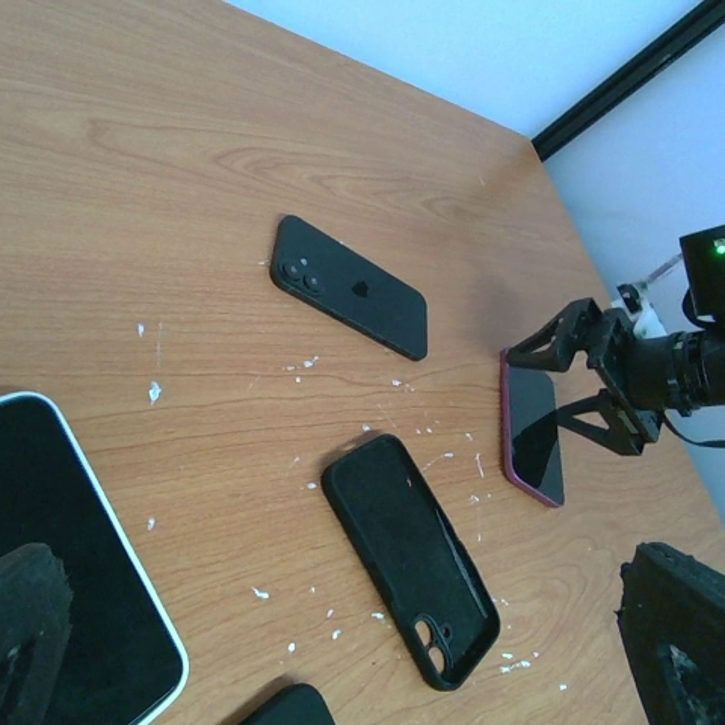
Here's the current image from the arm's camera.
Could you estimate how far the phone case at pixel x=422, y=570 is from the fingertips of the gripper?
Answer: 303 mm
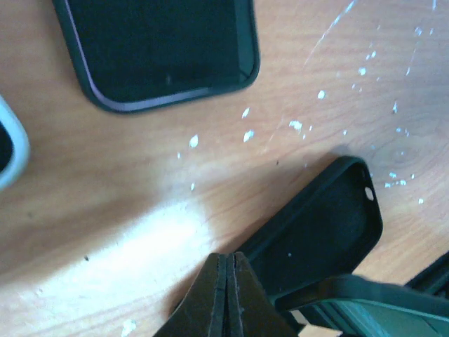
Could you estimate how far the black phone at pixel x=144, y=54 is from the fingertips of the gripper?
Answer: 82 mm
